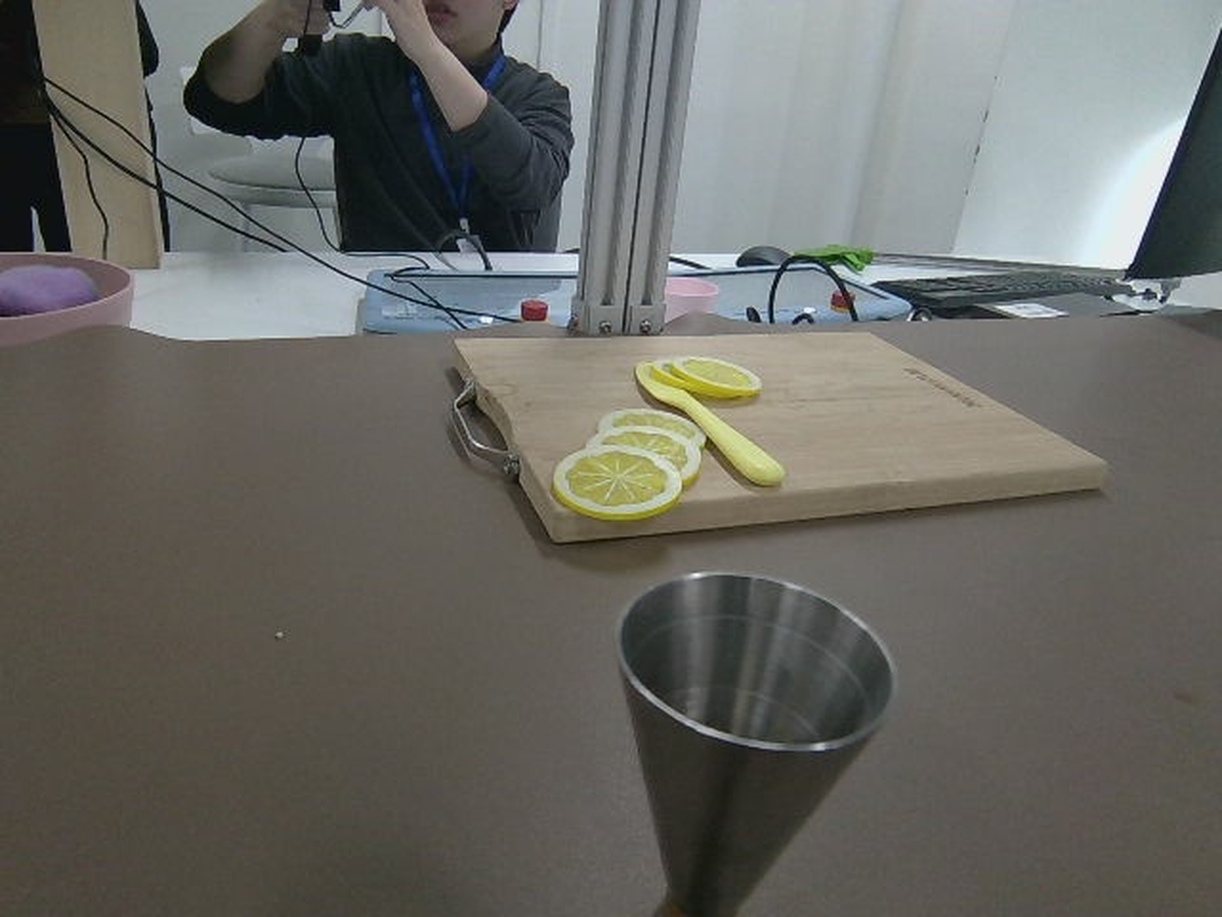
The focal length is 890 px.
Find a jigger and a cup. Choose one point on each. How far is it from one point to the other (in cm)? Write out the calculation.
Jigger: pixel (757, 686), depth ≈ 16.7 cm
Cup: pixel (690, 295), depth ≈ 90.4 cm
Difference across the image ≈ 22.0 cm
Depth difference = 90.4 − 16.7 = 73.7 cm
Total distance = √(difference across the image² + depth difference²) = √(22.0² + 73.7²) = 76.9 cm
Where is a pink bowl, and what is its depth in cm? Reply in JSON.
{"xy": [111, 306], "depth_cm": 67.6}
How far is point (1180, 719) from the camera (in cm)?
32.9
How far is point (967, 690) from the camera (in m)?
0.333
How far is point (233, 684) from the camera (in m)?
0.298
